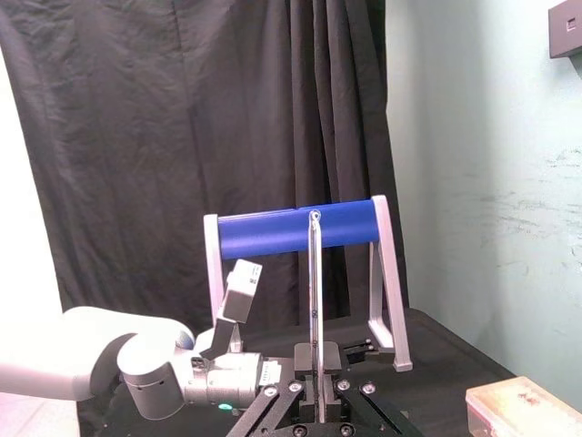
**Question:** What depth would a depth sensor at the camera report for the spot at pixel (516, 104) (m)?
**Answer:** 0.78 meters.

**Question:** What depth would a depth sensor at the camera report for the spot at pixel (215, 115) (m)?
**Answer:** 1.23 meters.

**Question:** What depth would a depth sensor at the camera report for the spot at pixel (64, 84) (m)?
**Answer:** 1.29 meters.

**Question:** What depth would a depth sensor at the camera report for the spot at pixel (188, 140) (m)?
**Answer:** 1.25 meters.

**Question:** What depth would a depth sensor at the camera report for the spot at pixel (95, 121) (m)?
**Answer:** 1.29 meters.

